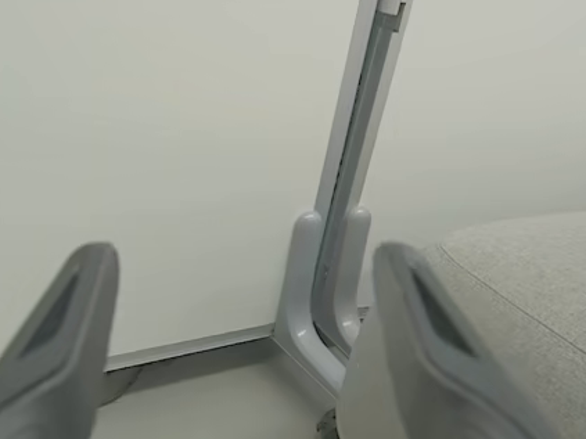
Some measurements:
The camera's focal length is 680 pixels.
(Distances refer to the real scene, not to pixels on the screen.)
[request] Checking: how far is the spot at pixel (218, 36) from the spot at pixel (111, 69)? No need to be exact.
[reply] The segment joining the spot at pixel (218, 36) and the spot at pixel (111, 69) has a length of 11 cm.
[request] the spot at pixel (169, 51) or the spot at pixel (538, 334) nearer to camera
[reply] Between the spot at pixel (169, 51) and the spot at pixel (538, 334), the one more in the foreground is the spot at pixel (538, 334).
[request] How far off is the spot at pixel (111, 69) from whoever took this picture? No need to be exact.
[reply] Along the camera's viewing axis, the spot at pixel (111, 69) is 62 cm out.
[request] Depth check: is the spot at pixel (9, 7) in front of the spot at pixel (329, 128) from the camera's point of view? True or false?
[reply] true
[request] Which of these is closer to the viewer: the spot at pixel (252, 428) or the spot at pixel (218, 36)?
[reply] Out of the spot at pixel (252, 428) and the spot at pixel (218, 36), closest to the camera is the spot at pixel (218, 36).
